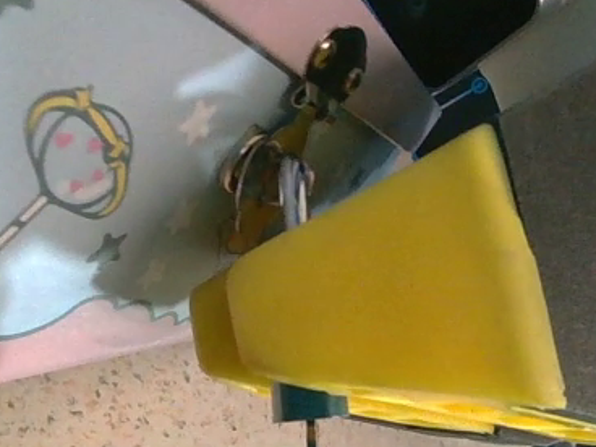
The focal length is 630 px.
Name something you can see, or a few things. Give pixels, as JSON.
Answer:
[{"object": "key", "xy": [313, 441]}]

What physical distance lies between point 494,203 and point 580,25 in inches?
3.18

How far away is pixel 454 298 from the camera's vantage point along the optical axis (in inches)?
2.92

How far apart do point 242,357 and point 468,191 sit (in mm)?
36

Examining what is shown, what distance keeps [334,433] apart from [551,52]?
0.20 m

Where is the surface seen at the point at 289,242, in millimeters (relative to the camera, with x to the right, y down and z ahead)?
(-1, 2, 82)

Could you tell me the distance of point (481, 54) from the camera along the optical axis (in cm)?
14.3

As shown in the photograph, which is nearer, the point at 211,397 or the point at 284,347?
the point at 284,347

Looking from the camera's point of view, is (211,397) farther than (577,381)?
Yes

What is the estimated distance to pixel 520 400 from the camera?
0.07 meters

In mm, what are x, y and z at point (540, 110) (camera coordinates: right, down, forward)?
(32, -15, 82)

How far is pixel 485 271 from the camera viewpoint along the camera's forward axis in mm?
74

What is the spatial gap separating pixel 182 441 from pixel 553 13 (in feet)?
0.55

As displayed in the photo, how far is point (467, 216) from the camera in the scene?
7.5cm

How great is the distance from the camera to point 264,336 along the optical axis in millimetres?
82

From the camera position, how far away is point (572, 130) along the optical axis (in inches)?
3.26

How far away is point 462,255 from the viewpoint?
7.5 centimetres
